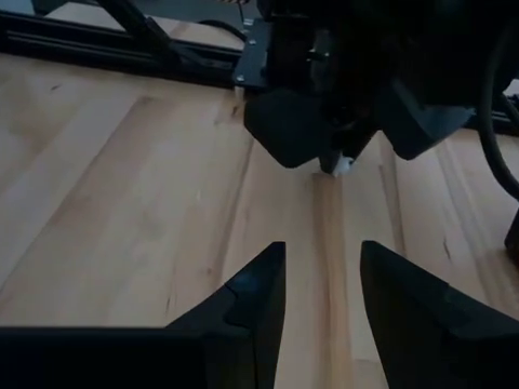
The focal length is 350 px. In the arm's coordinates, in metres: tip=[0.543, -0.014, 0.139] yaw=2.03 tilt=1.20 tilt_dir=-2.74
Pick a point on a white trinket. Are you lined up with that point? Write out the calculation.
White trinket: at (342, 165)
Where the gripper would land if it went straight down: below the picture
Error right in the picture ≈ 0.063 m
Error up in the picture ≈ 0.217 m
Picture right, in the arm's axes = (cos(yaw), sin(yaw)) = (cos(2.03), sin(2.03)) = (-0.443, 0.896)
Picture up, in the arm's axes = (-sin(yaw), cos(yaw)) = (-0.896, -0.443)
Move = error right * picture right + error up * picture up = 0.063 * (-0.443, 0.896) + 0.217 * (-0.896, -0.443) = (-0.222, -0.040) m
New position = tip + move = (0.543, -0.014) + (-0.222, -0.040) = (0.321, -0.054) m
Distance to move = sqrt((-0.222)^2 + (-0.040)^2) = 0.226 m
Lined up (within 0.02 m)? 0.226 >= 0.02, so no
